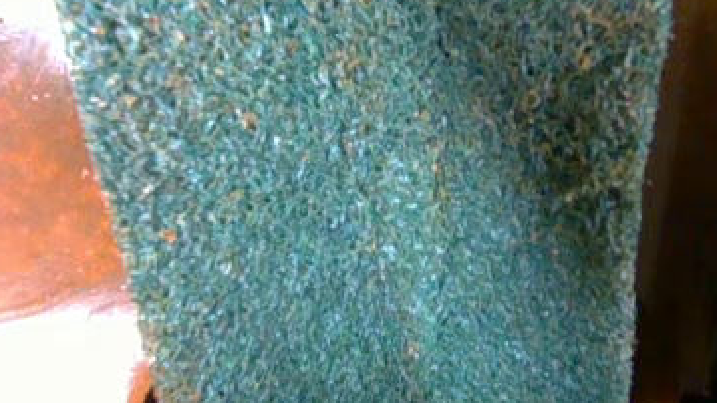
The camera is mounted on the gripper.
Point [104, 402] has a depth from the camera of 9.7 centimetres.
The depth at point [76, 263] is 9.1 centimetres.
Relative to the camera, point [96, 243] sits at a depth of 9.0 centimetres.
